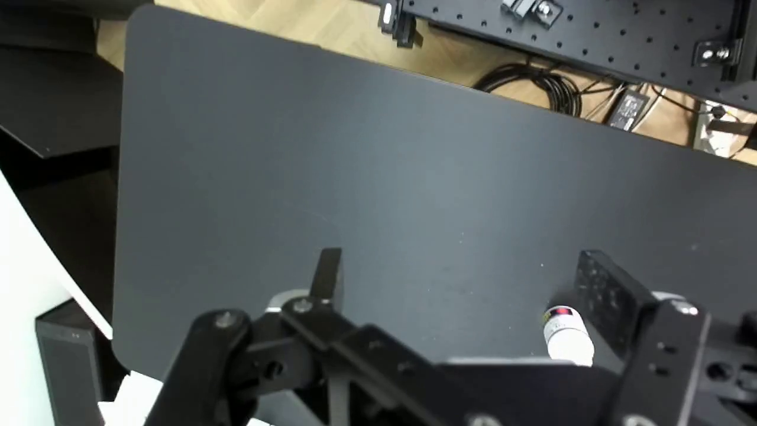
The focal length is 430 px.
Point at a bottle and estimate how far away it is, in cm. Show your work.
Position in the image: (565, 334)
Edge pixels: (544, 337), (588, 334)
Span in the image = √((588 − 544)² + (337 − 334)²) = 44 px
Real span ≈ 6.1 cm
Depth = focal length × real span / span in the image = 430 × 6.1 / 44 = 59.6 cm
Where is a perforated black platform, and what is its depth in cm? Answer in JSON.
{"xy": [591, 35], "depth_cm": 49.6}
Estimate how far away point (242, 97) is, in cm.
65.6
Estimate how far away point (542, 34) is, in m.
0.507
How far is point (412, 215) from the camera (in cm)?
65.2
